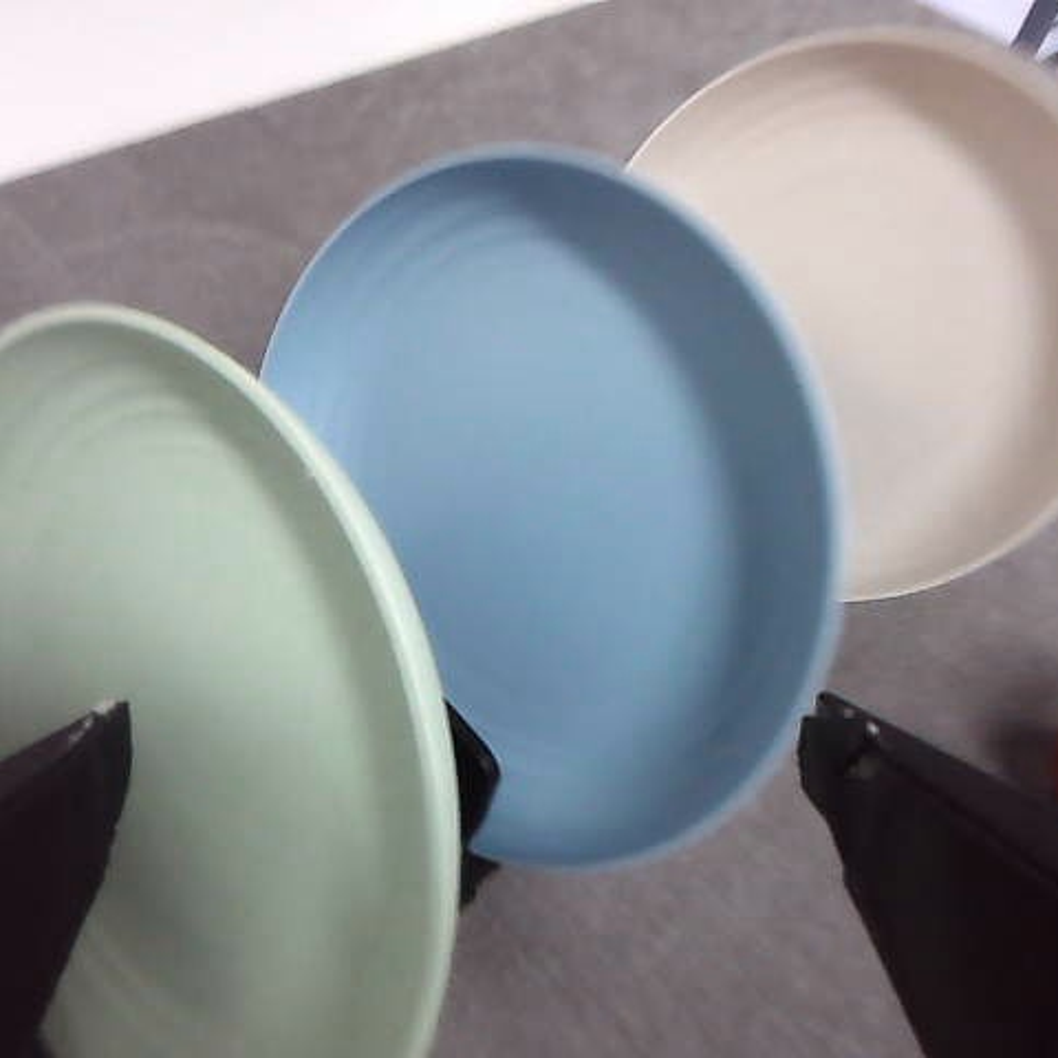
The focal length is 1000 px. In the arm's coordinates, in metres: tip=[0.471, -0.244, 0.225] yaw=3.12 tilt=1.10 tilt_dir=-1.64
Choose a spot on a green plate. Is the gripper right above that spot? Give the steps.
Green plate: pixel (126, 527)
Going straight down, the gripper lands at: (443, 925)
Error right in the image ≈ -0.081 m
Error up in the image ≈ 0.101 m
Image right, in the arm's axes = (cos(yaw), sin(yaw)) = (cos(3.12), sin(3.12)) = (-1.000, 0.022)
Image up, in the arm's axes = (-sin(yaw), cos(yaw)) = (-0.022, -1.000)
Move = error right · image right + error up · image up = -0.081 · (-1.000, 0.022) + 0.101 · (-0.022, -1.000) = (0.079, -0.103) m
Goal = tip + move = (0.471, -0.244) + (0.079, -0.103) = (0.550, -0.347) m
Length of the move = √(0.079² + (-0.103)²) = 0.130 m
Lined up (within 0.02 m)? 0.130 ≥ 0.02, so no
